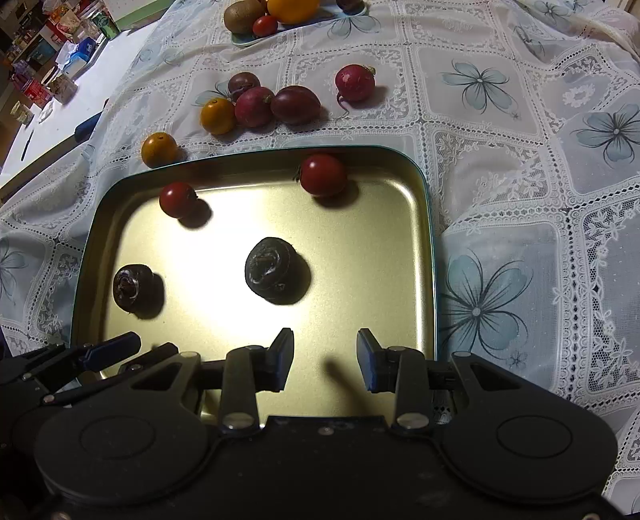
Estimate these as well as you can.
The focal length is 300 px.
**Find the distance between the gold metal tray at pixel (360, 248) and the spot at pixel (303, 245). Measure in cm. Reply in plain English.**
Measured point to point, the gold metal tray at pixel (360, 248) and the spot at pixel (303, 245) are 4.3 centimetres apart.

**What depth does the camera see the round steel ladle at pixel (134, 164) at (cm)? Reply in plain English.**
I can't spot any round steel ladle.

